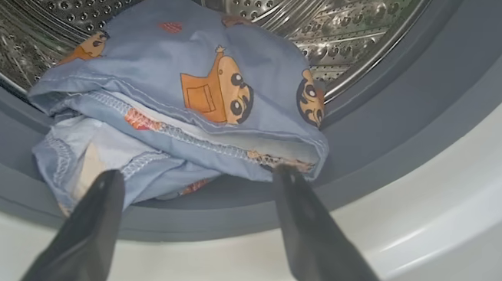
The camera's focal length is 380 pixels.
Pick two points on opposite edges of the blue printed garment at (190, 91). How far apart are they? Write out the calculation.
Real size ≈ 16.4 cm
Endpoints: (46, 112), (311, 74)
Size in pixels = √((311 − 46)² + (112 − 74)²) = 268 px
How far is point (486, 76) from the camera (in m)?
0.19
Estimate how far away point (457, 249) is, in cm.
25.5
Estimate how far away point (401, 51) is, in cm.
24.9
